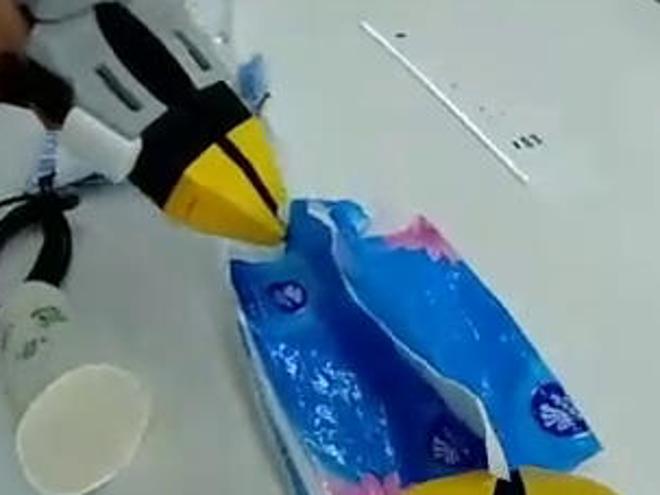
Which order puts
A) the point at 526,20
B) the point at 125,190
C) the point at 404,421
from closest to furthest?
1. the point at 404,421
2. the point at 125,190
3. the point at 526,20

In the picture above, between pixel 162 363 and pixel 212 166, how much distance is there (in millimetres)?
127

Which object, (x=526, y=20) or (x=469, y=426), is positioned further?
(x=526, y=20)

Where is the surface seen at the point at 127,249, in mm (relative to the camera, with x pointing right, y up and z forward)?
(-142, 0, 298)

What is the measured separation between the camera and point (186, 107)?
0.594 feet

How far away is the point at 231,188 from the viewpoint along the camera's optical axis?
0.178m

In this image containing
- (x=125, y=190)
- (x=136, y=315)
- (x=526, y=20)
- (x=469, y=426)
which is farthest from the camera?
(x=526, y=20)

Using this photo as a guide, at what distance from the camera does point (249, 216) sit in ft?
0.598

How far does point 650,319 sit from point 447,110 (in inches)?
9.28

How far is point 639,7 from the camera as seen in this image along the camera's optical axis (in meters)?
0.609

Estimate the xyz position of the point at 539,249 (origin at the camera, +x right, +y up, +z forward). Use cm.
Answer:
(13.3, -0.1, 27.4)

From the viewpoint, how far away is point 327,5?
52.6cm

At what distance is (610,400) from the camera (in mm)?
207

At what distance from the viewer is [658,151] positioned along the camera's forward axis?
338 mm

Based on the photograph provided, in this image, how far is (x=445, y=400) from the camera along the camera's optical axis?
0.141 metres

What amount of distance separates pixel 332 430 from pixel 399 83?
323 mm

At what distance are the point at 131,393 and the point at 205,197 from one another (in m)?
0.133

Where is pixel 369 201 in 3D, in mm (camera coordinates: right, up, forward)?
(26, 30, 307)

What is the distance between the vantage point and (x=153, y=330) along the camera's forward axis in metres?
0.259

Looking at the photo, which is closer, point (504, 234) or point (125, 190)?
point (504, 234)

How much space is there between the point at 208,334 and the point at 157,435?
0.063m

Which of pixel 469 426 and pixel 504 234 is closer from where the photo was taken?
pixel 469 426

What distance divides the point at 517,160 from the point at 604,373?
18.0 cm
